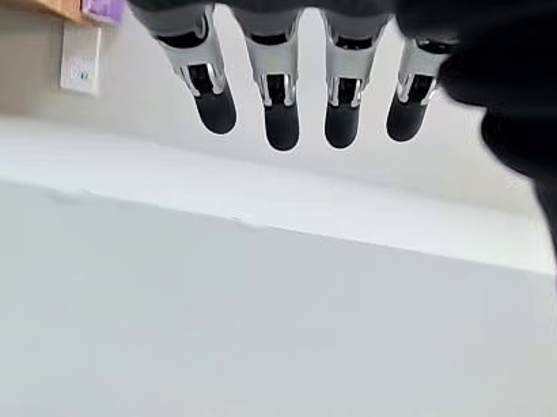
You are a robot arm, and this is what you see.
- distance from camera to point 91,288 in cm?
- about 59.3 centimetres
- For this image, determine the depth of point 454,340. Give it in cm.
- about 66.6 centimetres
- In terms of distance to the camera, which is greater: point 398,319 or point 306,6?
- point 398,319
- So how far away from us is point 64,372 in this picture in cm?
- about 61.8 centimetres
